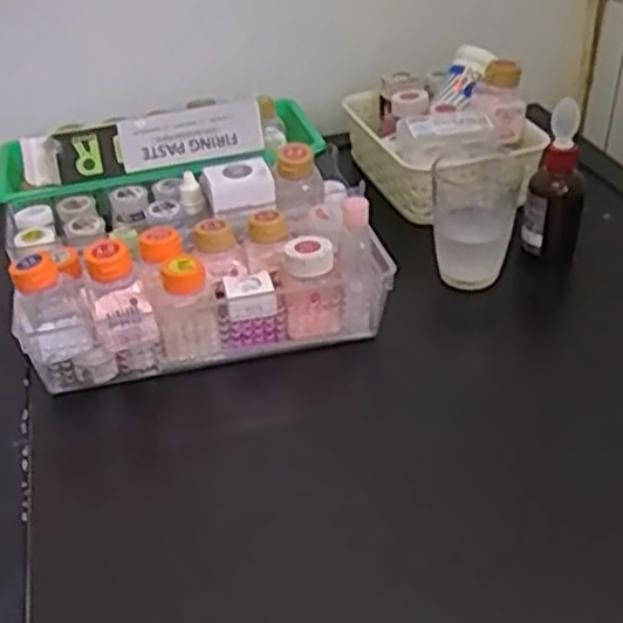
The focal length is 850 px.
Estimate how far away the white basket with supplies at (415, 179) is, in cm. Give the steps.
Endpoints: (372, 184), (526, 118)
Actual span ≈ 15.7 cm
Apparent span = √((526 − 372)² + (184 − 118)²) = 168 px
Distance from the camera = focal length × actual span ÷ apparent span = 850 × 15.7 ÷ 168 = 79.4 cm
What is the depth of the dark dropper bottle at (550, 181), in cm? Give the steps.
Endpoints: (575, 100), (541, 260)
Actual span ≈ 12.8 cm
Apparent span = √((575 − 541)² + (260 − 100)²) = 164 px
Distance from the camera = focal length × actual span ÷ apparent span = 850 × 12.8 ÷ 164 = 66.3 cm
